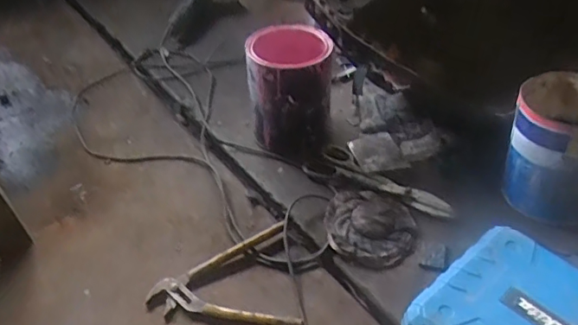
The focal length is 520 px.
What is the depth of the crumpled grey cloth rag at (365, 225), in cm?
88.2
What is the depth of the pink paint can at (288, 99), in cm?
102.0
